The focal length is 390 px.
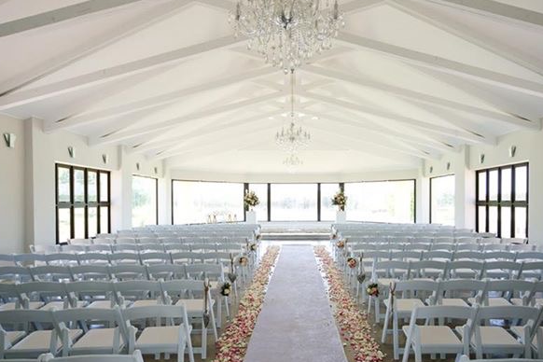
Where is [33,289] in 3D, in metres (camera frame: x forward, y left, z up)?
(3.77, 2.24, -1.03)

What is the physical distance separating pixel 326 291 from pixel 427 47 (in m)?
4.55

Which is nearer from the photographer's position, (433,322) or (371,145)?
(433,322)

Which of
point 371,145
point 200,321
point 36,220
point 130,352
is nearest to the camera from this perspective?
point 130,352

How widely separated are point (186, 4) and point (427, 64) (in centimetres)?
388

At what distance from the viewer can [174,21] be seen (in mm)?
6328

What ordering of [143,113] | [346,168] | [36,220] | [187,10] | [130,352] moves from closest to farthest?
[130,352]
[187,10]
[36,220]
[143,113]
[346,168]

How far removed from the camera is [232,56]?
8707mm

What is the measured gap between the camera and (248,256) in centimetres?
790

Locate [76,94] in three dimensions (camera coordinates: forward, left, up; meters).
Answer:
(8.08, 3.90, 1.72)

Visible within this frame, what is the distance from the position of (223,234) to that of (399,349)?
5.90 m

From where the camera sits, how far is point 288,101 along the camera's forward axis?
37.9 feet

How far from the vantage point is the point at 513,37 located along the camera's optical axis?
5538 mm

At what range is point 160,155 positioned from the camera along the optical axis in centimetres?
1489

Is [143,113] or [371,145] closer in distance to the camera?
[143,113]

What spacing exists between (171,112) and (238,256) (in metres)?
5.86

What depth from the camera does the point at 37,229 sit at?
8.35m

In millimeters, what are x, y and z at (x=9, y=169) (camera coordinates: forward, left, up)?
(7803, 5034, 216)

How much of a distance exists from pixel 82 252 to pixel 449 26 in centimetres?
667

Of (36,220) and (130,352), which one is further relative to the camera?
(36,220)

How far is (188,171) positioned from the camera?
58.5ft

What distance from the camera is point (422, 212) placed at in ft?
53.6

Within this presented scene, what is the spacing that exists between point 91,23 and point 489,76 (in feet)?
20.2
